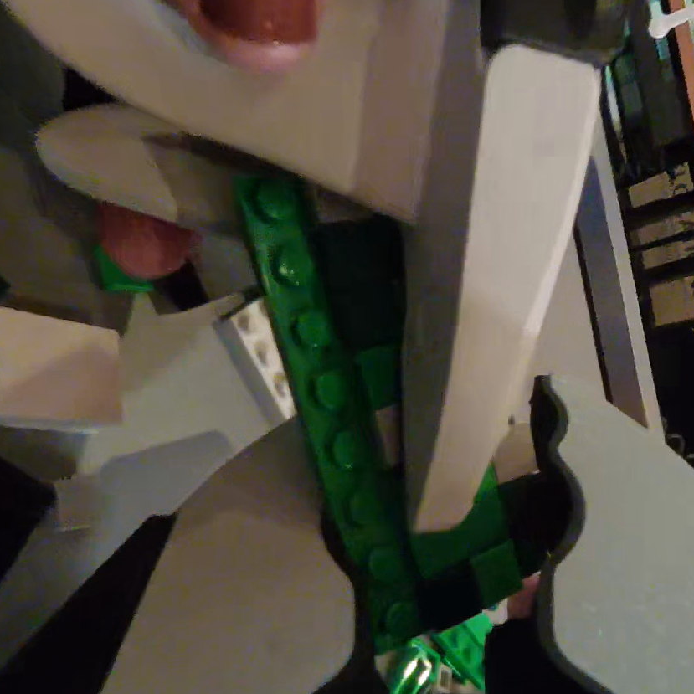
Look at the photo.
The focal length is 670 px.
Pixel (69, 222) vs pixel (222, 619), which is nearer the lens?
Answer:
Pixel (222, 619).
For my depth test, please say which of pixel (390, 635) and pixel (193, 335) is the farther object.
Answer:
Pixel (193, 335).
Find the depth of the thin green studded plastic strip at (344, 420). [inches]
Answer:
About 3.6 inches.
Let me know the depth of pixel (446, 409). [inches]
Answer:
About 3.0 inches.
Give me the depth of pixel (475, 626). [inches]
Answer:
About 7.4 inches.
